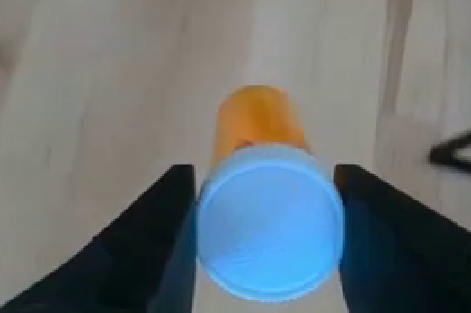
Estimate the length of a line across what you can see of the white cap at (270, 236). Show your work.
Real size ≈ 2.6 cm
Opposite edges: (270, 144), (270, 301)
Size in pixels = 301 - 144 = 157 px
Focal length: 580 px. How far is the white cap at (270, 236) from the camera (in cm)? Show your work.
Distance = focal length * real size / size in pixels = 580 * 2.6 / 157 = 9.6 cm
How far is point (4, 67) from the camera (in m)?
0.35
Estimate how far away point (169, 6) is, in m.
0.39
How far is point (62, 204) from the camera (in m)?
0.33
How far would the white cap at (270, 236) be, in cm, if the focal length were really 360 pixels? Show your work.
Distance = focal length * real size / size in pixels = 360 * 2.6 / 157 = 6.0 cm
